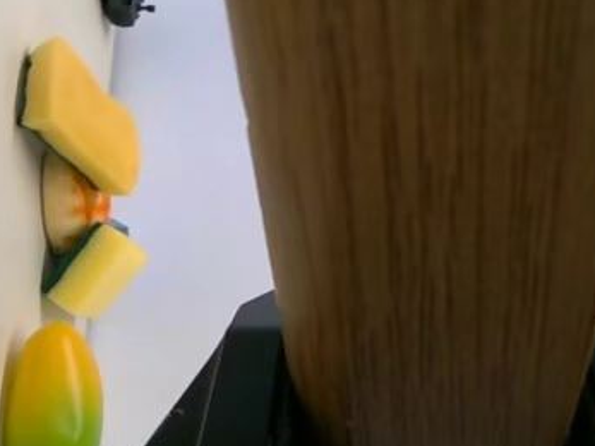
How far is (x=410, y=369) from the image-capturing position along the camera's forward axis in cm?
6.1

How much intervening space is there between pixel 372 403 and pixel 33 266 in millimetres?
423

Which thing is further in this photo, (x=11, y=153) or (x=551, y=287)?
(x=11, y=153)

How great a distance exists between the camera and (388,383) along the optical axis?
0.063 metres

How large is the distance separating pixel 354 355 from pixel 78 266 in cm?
41.3

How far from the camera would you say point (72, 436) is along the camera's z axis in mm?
369

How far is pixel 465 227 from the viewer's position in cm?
5.2

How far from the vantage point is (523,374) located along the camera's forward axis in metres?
0.059

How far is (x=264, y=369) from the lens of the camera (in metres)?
0.068

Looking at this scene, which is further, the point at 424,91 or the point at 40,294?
the point at 40,294

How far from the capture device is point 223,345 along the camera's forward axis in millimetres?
74

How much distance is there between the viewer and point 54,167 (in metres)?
0.453

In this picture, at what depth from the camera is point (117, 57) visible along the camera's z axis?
0.742 m

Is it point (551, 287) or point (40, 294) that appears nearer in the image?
point (551, 287)

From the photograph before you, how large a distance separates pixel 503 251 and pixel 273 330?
0.101 ft

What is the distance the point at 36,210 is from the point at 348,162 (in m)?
0.445

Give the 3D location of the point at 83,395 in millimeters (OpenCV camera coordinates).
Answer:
(-119, 96, 380)

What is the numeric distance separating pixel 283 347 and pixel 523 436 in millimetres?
26

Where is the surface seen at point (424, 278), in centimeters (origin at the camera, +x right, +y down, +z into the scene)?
(1.1, 0.5, 5.5)

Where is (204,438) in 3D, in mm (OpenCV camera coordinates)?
(-8, 20, 62)

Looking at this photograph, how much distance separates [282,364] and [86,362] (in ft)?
1.148
